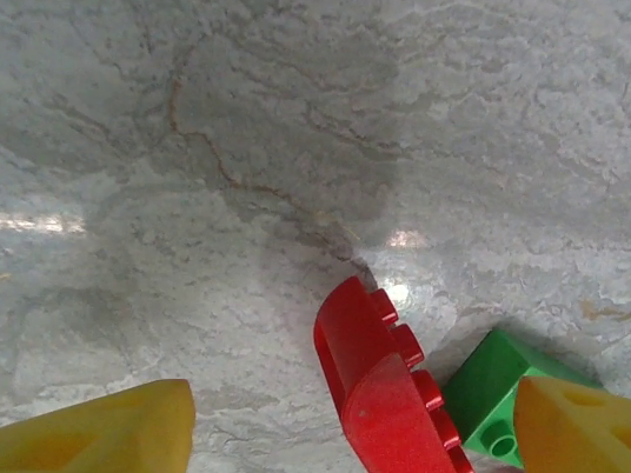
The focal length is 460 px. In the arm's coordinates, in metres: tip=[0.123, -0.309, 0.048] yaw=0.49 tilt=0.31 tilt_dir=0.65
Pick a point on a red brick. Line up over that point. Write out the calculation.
Red brick: at (377, 399)
Where the gripper would land: (343, 384)
Error right in the image ≈ 0.005 m
Error up in the image ≈ -0.003 m
Image right, in the arm's axes = (cos(yaw), sin(yaw)) = (cos(0.49), sin(0.49)) = (0.882, 0.471)
Image up, in the arm's axes = (-sin(yaw), cos(yaw)) = (-0.471, 0.882)
Move = error right · image right + error up · image up = 0.005 · (0.882, 0.471) + (-0.003) · (-0.471, 0.882) = (0.006, 0.000) m
Goal = tip + move = (0.123, -0.309) + (0.006, 0.000) = (0.129, -0.309) m
Distance to move = √(0.006² + 0.000²) = 0.006 m
Lined up before the move (within 0.02 m)? 0.006 < 0.02, so yes
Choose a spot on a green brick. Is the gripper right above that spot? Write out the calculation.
Green brick: at (506, 393)
Where the gripper would land: (343, 384)
Error right in the image ≈ 0.050 m
Error up in the image ≈ -0.025 m
Image right, in the arm's axes = (cos(yaw), sin(yaw)) = (cos(0.49), sin(0.49)) = (0.882, 0.471)
Image up, in the arm's axes = (-sin(yaw), cos(yaw)) = (-0.471, 0.882)
Move = error right · image right + error up · image up = 0.050 · (0.882, 0.471) + (-0.025) · (-0.471, 0.882) = (0.056, 0.002) m
Goal = tip + move = (0.123, -0.309) + (0.056, 0.002) = (0.179, -0.307) m
Distance to move = √(0.056² + 0.002²) = 0.056 m
Lined up (within 0.02 m)? 0.056 ≥ 0.02, so no
